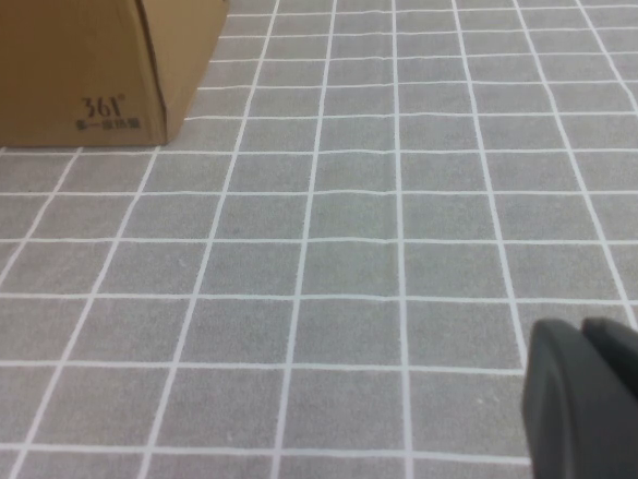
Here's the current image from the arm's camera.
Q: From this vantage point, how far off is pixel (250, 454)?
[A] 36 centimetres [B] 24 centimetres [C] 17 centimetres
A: [B]
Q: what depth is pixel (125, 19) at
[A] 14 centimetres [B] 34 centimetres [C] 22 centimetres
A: [B]
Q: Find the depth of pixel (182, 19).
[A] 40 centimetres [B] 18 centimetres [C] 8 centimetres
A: [A]
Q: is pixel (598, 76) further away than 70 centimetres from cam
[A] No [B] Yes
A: [A]
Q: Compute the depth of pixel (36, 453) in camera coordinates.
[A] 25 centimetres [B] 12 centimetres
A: [A]
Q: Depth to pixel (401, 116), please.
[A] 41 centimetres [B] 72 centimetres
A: [A]
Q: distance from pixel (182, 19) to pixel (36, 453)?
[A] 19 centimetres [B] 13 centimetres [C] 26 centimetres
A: [C]
